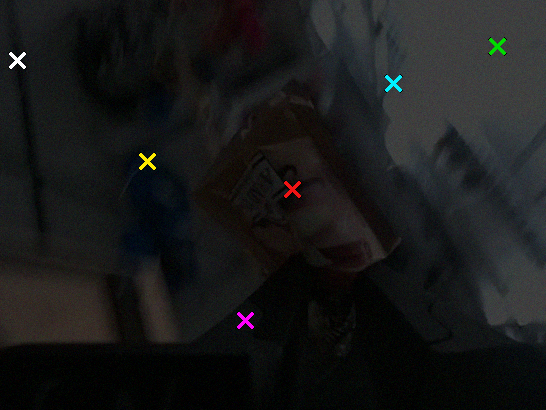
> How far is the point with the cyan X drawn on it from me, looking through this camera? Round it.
Around 3.9 m.
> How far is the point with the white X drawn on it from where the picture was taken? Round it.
Around 2.2 m.
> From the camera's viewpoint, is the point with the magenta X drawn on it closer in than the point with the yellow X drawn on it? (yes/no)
Yes.
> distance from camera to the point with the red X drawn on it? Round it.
Around 0.1 m.
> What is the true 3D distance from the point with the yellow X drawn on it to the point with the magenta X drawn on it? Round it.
Around 2.9 m.
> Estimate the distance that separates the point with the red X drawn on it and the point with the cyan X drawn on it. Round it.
Around 4.3 m.
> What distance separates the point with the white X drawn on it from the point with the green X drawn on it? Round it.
Around 3.4 m.
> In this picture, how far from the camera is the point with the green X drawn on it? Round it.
Around 2.9 m.
